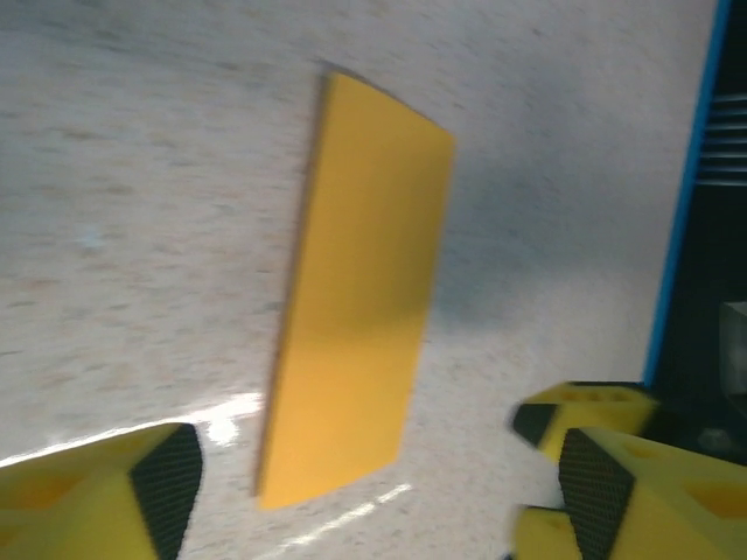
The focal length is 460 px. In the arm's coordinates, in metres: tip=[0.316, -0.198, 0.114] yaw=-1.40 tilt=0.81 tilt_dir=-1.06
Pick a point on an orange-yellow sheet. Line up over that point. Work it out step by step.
Orange-yellow sheet: at (358, 302)
Going straight down, the gripper lands at: (180, 327)
Gap right in the picture ≈ 0.087 m
Gap up in the picture ≈ -0.008 m (as if seen from straight overhead; perspective puts the point's pixel above the landing spot)
Picture right, in the arm's axes = (cos(yaw), sin(yaw)) = (cos(-1.40), sin(-1.40)) = (0.170, -0.985)
Picture up, in the arm's axes = (-sin(yaw), cos(yaw)) = (0.985, 0.170)
Move = gap right × picture right + gap up × picture up = 0.087 × (0.170, -0.985) + (-0.008) × (0.985, 0.170) = (0.007, -0.087) m
Goal = tip + move = (0.316, -0.198) + (0.007, -0.087) = (0.323, -0.285) m
Distance to move = √(0.007² + (-0.087)²) = 0.087 m
Lined up already (within 0.02 m)? 0.087 ≥ 0.02, so no
